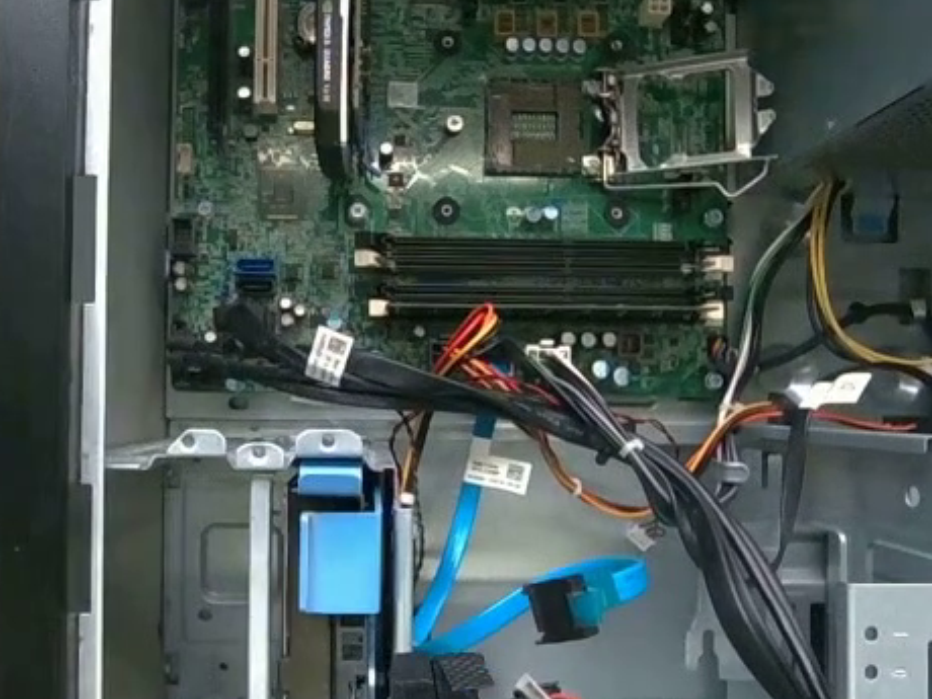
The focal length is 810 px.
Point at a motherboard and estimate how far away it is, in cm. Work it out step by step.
Pixel: (408, 138)
Edge pixels: (173, 143), (730, 143)
Apparent size = 730 - 173 = 557 px
Actual size: about 24.2 cm
Distance = focal length * actual size / apparent size = 810 * 24.2 / 557 = 35.2 cm
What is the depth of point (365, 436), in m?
0.36
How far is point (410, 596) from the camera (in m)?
0.22
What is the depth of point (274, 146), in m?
0.35
